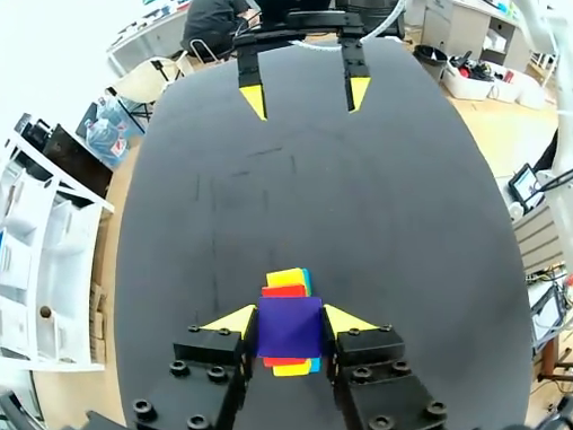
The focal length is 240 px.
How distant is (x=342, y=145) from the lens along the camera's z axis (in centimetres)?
35.9

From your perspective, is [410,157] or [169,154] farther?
[169,154]

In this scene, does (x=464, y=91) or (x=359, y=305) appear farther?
(x=464, y=91)

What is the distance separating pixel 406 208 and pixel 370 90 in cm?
25.6

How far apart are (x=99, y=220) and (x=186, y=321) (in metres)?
1.749

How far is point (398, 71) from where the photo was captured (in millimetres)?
416

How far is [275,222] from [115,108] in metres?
2.006

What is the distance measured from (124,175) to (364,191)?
190.6 centimetres

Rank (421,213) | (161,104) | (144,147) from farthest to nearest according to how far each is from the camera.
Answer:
(161,104) → (144,147) → (421,213)

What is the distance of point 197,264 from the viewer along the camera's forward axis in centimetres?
32.3

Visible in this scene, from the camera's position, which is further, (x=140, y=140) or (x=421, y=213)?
(x=140, y=140)

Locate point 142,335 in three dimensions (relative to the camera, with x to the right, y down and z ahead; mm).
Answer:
(-228, 190, 290)

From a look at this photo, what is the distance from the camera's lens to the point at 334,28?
0.601ft

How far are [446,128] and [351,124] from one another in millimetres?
182

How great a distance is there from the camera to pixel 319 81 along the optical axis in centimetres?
43.4

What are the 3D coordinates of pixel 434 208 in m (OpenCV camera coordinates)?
(0.210, -0.010, 0.290)

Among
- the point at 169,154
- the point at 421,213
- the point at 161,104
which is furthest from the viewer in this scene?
the point at 161,104

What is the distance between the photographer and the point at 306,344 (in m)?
0.099

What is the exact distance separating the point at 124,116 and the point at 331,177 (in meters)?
2.010

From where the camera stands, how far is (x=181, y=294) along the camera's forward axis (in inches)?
12.17

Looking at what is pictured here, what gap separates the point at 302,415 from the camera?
215 millimetres

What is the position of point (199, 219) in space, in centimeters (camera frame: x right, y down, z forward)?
(-13.6, 0.7, 35.3)

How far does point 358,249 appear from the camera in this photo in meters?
0.290
